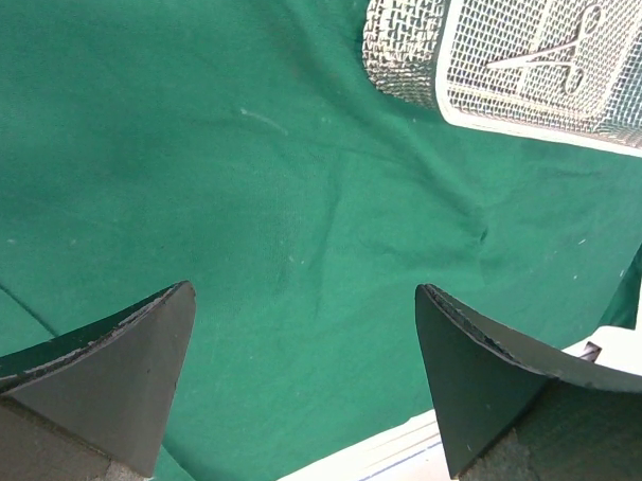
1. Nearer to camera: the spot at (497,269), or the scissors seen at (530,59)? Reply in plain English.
Pretty sure it's the scissors seen at (530,59).
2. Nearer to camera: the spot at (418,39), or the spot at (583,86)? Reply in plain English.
Pretty sure it's the spot at (418,39).
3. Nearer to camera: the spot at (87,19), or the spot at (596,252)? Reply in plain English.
Pretty sure it's the spot at (87,19).
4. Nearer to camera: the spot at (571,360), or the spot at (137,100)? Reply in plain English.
Pretty sure it's the spot at (571,360).
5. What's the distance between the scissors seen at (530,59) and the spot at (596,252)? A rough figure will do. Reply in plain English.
About 0.38 meters apart.
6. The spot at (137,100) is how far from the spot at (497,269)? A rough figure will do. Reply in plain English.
0.37 meters
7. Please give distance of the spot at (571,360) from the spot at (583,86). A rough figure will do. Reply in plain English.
0.38 meters
